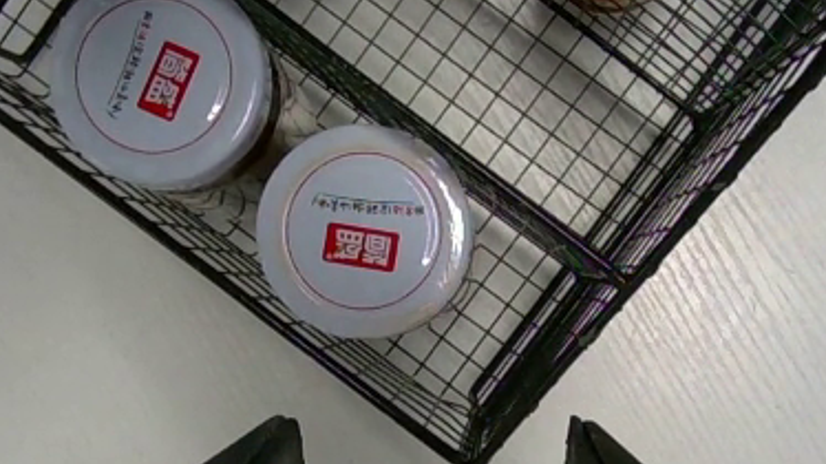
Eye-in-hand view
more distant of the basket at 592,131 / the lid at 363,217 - The basket.
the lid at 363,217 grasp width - 6 cm.
